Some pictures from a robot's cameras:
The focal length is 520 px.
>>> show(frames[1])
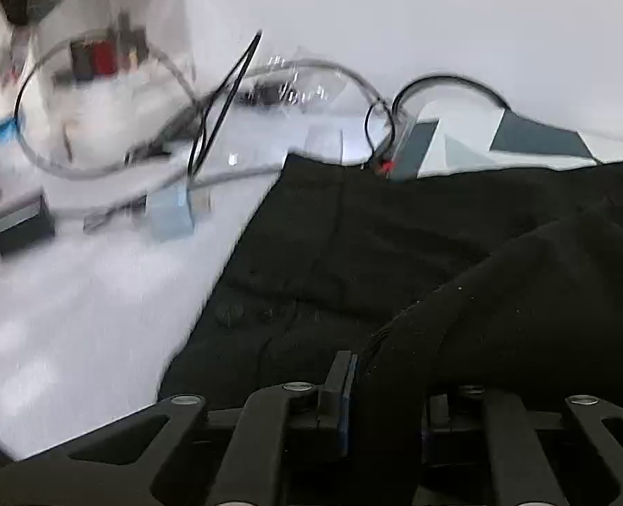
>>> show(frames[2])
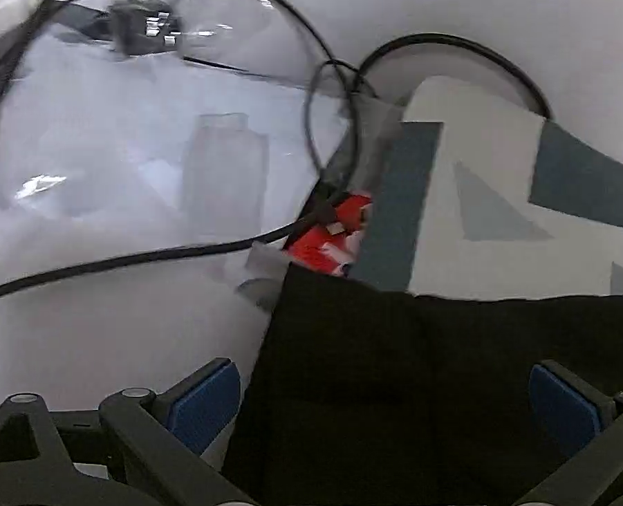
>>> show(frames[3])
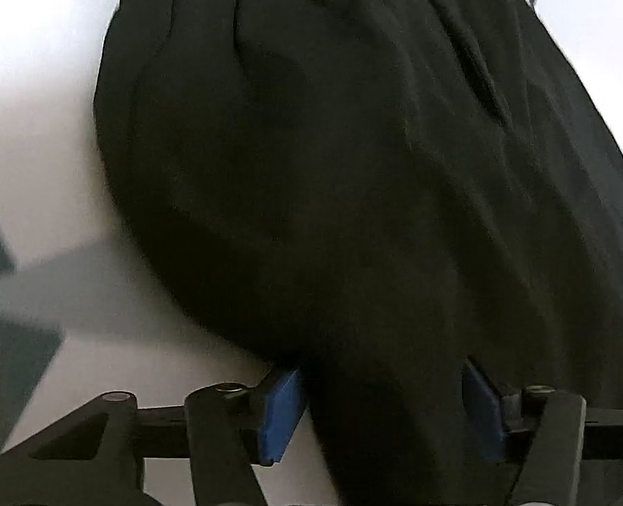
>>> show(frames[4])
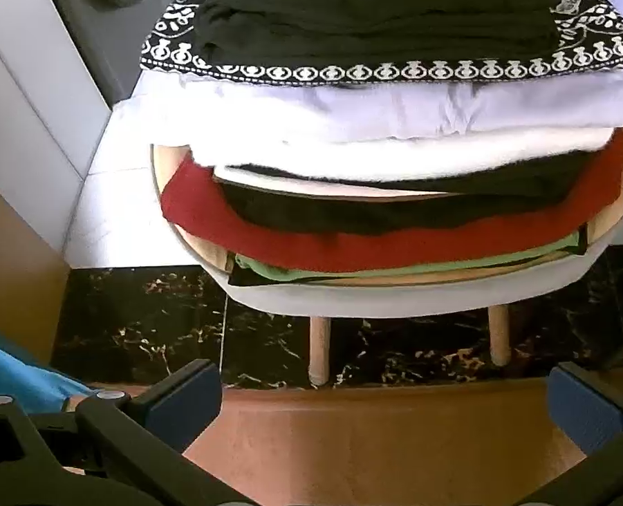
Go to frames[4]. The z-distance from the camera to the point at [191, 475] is 7 cm.
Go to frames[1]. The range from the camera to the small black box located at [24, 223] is 39 cm.
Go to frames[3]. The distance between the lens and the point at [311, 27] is 23 cm.
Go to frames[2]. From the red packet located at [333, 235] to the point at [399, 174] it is 5 cm.
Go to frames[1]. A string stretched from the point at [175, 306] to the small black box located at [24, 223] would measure 18 cm.
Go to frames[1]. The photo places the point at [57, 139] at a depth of 63 cm.
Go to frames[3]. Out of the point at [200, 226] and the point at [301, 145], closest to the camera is the point at [200, 226].
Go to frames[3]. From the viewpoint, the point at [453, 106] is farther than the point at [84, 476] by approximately 21 cm.
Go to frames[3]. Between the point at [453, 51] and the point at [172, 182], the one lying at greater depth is the point at [453, 51].
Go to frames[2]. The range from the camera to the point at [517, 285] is 24 cm.
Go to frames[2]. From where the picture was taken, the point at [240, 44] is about 34 cm away.
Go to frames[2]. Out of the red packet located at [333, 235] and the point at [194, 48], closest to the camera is the red packet located at [333, 235].
